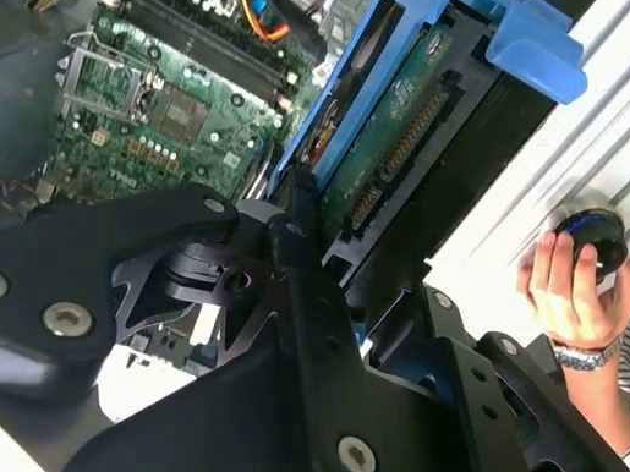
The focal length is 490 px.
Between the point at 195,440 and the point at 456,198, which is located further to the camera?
the point at 456,198

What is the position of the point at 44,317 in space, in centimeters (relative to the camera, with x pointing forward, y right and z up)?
(6.5, -3.7, -1.1)

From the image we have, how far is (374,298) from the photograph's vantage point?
0.134m

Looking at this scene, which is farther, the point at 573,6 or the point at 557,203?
the point at 557,203

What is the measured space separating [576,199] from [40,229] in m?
0.483

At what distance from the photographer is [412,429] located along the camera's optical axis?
0.080m

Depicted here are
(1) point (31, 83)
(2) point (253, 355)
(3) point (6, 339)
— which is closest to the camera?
(3) point (6, 339)

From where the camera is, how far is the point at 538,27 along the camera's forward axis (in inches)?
3.89

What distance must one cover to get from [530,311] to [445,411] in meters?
0.456

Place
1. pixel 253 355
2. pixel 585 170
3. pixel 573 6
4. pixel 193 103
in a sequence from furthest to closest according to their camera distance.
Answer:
pixel 585 170, pixel 193 103, pixel 573 6, pixel 253 355

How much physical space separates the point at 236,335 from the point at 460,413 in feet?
0.158

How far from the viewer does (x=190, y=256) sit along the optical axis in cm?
10.8

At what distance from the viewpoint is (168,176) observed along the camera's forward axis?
45.0 cm

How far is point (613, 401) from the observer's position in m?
0.579

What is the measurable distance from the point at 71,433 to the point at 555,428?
0.088 meters

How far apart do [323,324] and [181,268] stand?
4.2cm

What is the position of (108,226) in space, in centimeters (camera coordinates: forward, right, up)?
(8.7, -3.7, 0.2)

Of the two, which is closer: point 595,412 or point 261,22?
point 261,22

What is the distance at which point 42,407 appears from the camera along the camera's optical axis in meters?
0.063

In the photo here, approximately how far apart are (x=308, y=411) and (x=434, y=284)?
0.473 m

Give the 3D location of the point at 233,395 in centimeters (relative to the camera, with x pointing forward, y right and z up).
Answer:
(7.2, -1.2, -2.4)

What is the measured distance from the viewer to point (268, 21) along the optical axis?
1.155 ft

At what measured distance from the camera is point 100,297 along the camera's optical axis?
0.237 feet
